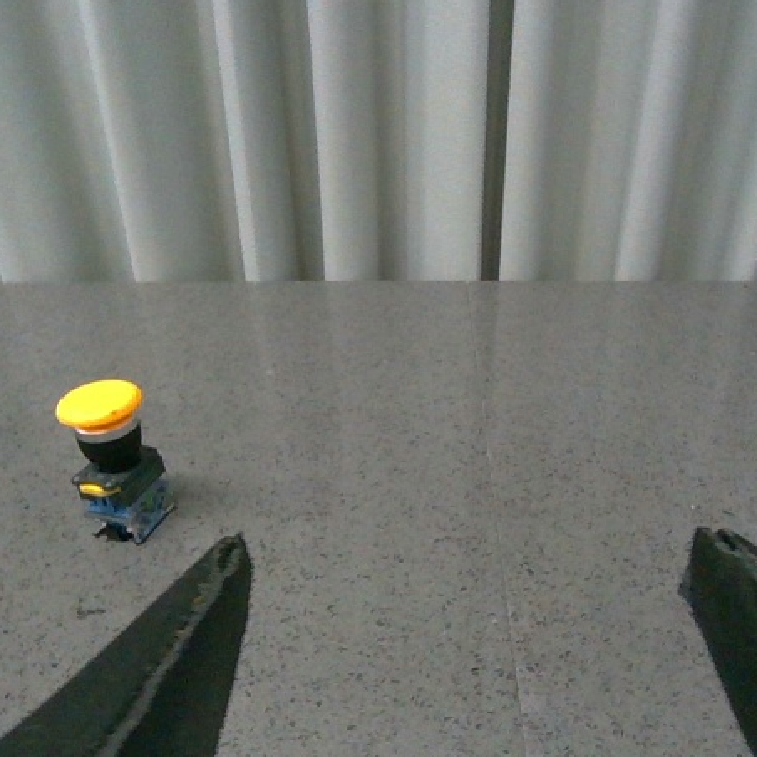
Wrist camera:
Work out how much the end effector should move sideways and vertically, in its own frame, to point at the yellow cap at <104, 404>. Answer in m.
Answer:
It's 0.144 metres left and 0.086 metres down in the gripper's frame.
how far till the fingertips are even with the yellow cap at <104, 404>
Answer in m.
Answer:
0.192 metres or so.
